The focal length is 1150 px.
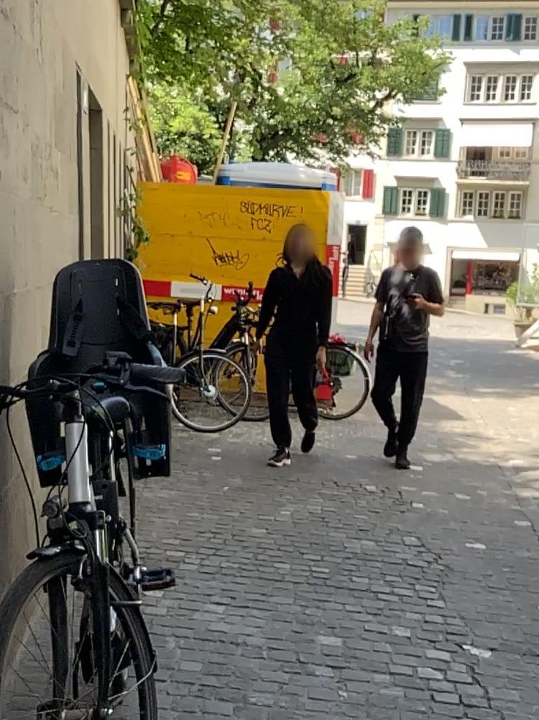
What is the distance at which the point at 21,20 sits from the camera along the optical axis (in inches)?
158

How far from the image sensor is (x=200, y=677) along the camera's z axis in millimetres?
3723

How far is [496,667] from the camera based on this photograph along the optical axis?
13.4 feet

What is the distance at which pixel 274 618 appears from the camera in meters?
4.43
